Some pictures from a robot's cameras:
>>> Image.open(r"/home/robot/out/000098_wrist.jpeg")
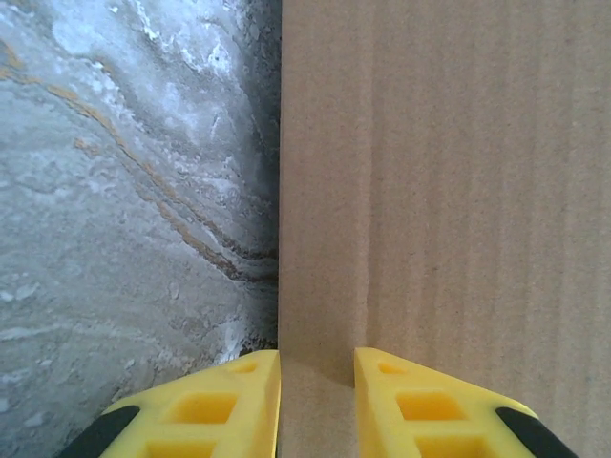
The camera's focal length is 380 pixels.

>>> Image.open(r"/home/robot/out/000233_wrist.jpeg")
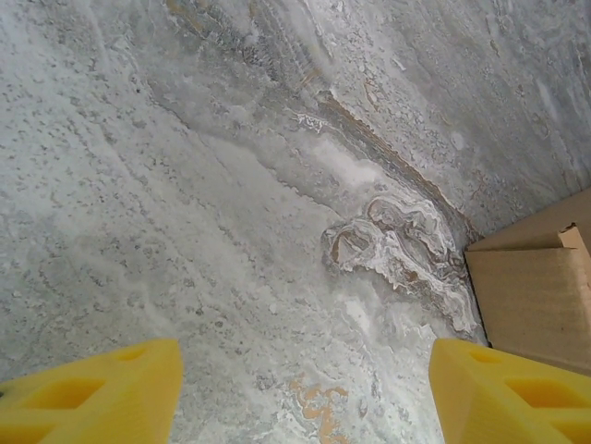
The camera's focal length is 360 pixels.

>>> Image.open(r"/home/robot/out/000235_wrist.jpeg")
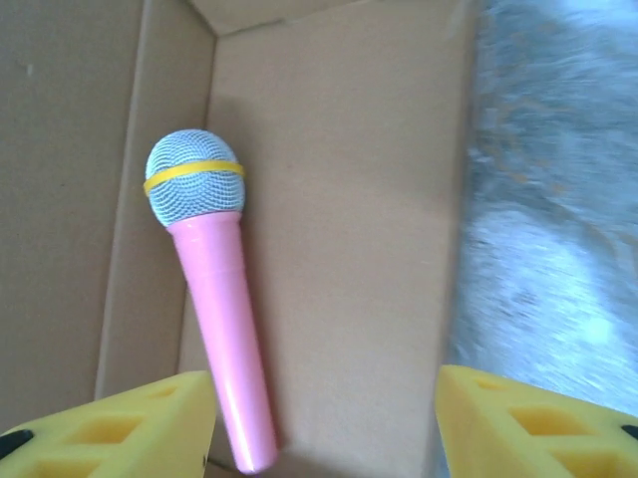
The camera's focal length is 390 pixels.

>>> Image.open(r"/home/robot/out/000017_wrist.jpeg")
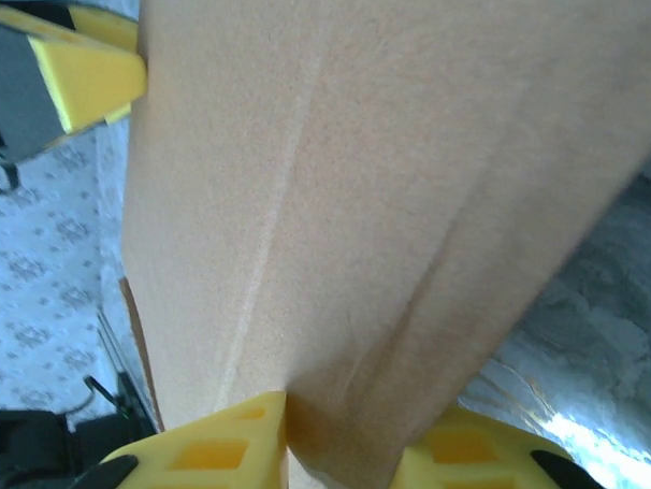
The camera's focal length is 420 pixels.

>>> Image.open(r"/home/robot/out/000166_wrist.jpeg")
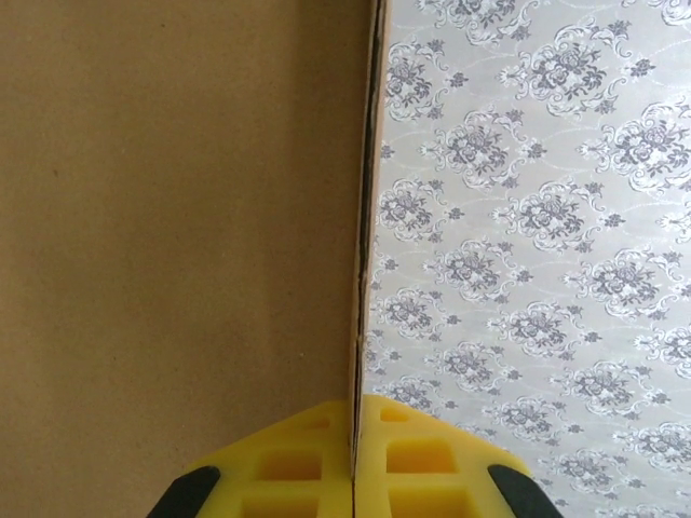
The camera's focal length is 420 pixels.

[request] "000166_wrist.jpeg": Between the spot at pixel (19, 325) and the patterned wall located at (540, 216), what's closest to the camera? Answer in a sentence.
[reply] That would be the spot at pixel (19, 325).
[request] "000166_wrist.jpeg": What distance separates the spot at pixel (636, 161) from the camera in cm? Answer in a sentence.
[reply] I'd say 32.6 cm.
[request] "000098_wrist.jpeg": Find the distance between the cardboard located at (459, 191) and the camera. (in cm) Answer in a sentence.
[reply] The cardboard located at (459, 191) sits about 10.3 cm away.
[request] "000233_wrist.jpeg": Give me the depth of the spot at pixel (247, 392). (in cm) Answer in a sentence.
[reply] The spot at pixel (247, 392) sits about 12.7 cm away.
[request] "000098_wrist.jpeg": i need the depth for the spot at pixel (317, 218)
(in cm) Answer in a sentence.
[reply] It's 9.5 cm away.
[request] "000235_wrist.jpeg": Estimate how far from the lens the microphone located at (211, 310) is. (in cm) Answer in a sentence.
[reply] It's roughly 19.8 cm from the lens.
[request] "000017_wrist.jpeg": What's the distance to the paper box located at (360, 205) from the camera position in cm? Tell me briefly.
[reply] 7.7 cm or so.
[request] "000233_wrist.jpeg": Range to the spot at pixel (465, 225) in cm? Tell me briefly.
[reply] Estimated at 19.6 cm.
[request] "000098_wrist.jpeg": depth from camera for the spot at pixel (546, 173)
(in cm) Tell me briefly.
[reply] Somewhere near 10.6 cm.
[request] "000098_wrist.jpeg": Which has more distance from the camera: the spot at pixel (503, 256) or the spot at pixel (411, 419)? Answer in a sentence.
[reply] The spot at pixel (503, 256) lies farther out.
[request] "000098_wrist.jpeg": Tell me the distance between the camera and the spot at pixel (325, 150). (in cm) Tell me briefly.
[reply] Approximately 9.4 cm.
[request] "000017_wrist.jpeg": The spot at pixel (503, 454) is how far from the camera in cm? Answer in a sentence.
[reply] The camera is 6.2 cm from the spot at pixel (503, 454).
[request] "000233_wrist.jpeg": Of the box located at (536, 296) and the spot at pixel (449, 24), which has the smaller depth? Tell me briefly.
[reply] The box located at (536, 296).
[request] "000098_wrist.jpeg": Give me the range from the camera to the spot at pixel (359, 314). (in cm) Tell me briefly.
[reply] 9.8 cm.
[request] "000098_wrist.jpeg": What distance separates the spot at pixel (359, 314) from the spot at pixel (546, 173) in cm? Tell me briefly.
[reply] 6.8 cm or so.
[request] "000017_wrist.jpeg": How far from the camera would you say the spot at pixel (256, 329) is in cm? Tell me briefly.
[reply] Around 11.5 cm.
